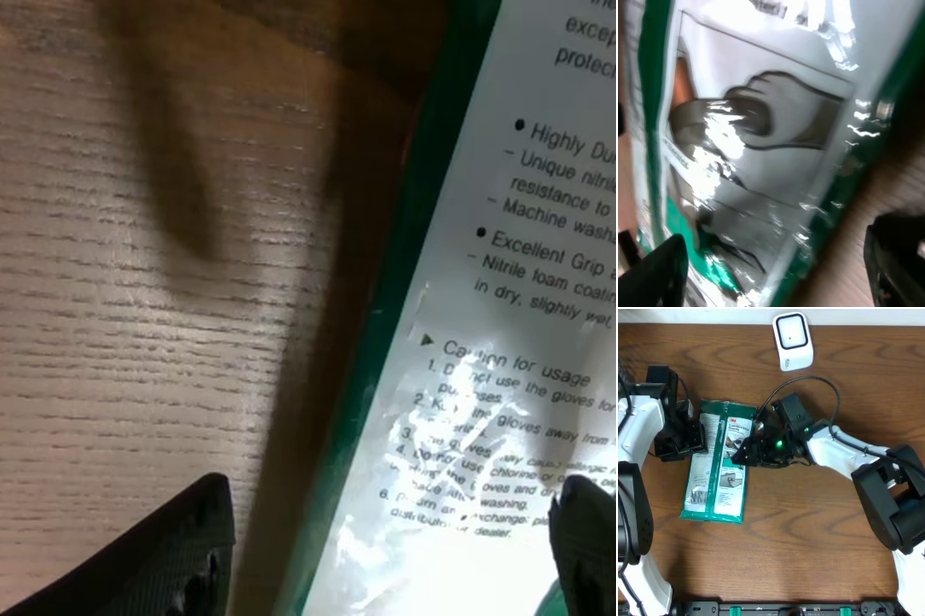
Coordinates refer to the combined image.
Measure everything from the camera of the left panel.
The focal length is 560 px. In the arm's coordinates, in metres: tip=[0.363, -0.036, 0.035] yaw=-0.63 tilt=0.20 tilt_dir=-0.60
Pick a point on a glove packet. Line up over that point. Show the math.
Glove packet: pixel (428, 452)
Where the gripper would land: (367, 443)
Error right in the image ≈ 0.012 m
Error up in the image ≈ -0.001 m
Image right, in the arm's axes = (cos(yaw), sin(yaw)) = (cos(-0.63), sin(-0.63)) = (0.808, -0.589)
Image up, in the arm's axes = (-sin(yaw), cos(yaw)) = (0.589, 0.808)
Move = error right · image right + error up · image up = 0.012 · (0.808, -0.589) + (-0.001) · (0.589, 0.808) = (0.009, -0.008) m
New position = tip + move = (0.363, -0.036) + (0.009, -0.008) = (0.372, -0.044) m
Distance to move = √(0.009² + (-0.008)²) = 0.012 m
Already lined up (within 0.02 m)? 0.012 < 0.02, so yes
